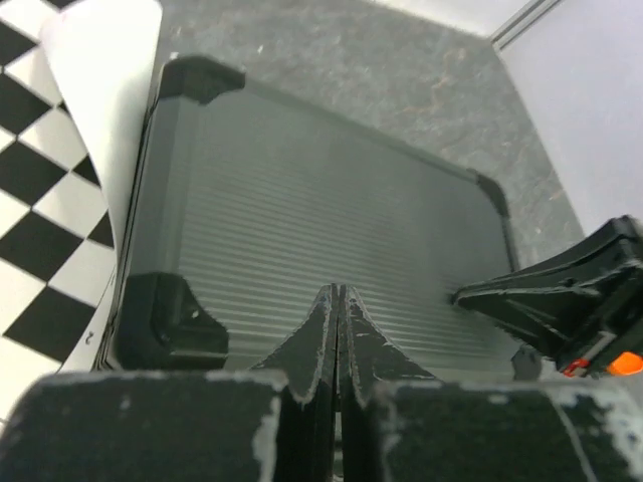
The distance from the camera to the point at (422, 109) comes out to 0.58 meters.
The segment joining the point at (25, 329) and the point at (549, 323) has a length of 0.34 meters.
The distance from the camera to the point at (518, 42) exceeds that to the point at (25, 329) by 0.55 meters.
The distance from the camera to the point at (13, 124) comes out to 0.30 meters.
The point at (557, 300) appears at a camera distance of 0.29 meters.
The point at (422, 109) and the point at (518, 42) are 0.39 meters apart.
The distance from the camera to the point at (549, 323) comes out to 0.30 meters.
